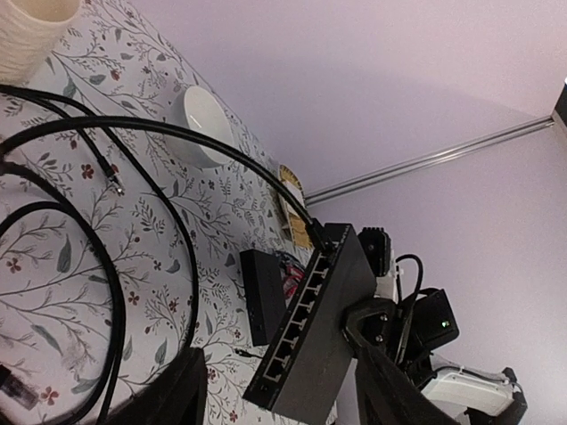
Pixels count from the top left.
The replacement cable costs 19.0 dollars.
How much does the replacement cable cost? 19.0 dollars
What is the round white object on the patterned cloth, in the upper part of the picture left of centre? It looks like a white cup or small bowl.
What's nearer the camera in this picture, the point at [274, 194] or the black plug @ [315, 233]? black plug @ [315, 233]
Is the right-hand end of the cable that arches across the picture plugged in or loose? Plugged in
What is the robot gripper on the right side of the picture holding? It appears to be holding a black box with a row of ports along one side.
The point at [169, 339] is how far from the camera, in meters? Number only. 0.298
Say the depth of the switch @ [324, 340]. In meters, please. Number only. 0.213
